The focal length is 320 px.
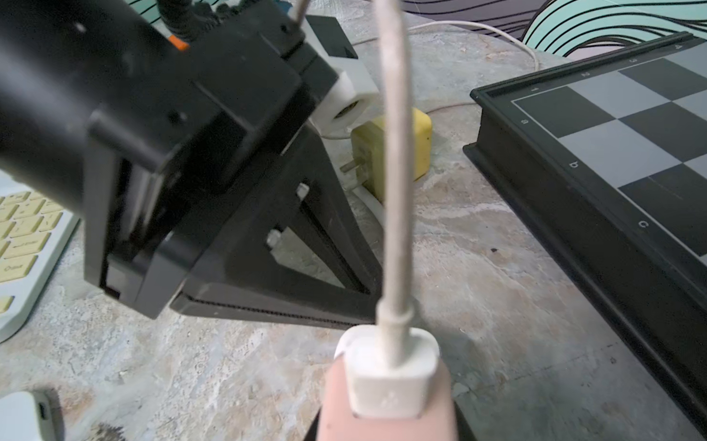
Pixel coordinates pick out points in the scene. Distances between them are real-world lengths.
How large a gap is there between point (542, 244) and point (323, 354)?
12.4 cm

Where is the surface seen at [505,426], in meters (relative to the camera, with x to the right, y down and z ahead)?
(0.059, 0.074, 0.117)

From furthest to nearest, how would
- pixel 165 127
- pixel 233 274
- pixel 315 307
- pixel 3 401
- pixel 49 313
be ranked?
pixel 49 313 > pixel 3 401 > pixel 315 307 > pixel 233 274 > pixel 165 127

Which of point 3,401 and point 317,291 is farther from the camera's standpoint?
point 3,401

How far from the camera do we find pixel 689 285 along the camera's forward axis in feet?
0.328

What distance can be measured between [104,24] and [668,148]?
0.226 metres

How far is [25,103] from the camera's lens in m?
0.078

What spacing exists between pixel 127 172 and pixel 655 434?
18.7 cm

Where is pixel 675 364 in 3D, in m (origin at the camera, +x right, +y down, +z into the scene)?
(0.119, 0.050, 0.106)

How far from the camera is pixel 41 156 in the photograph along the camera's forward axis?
8.5cm

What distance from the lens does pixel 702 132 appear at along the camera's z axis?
15.0cm

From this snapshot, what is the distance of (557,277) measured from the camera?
0.152 meters

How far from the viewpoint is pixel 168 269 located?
94mm

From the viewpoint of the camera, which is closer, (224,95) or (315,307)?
(224,95)

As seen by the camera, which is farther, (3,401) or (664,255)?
(3,401)

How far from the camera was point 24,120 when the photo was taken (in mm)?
80

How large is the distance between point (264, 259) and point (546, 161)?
135mm

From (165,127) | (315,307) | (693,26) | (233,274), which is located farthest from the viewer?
(693,26)

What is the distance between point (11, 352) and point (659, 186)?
313 millimetres

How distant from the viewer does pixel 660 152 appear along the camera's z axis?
145 mm

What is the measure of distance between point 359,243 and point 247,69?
7.3 cm

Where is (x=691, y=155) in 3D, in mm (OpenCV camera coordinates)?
(163, -29, 141)

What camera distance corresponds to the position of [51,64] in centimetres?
7.9
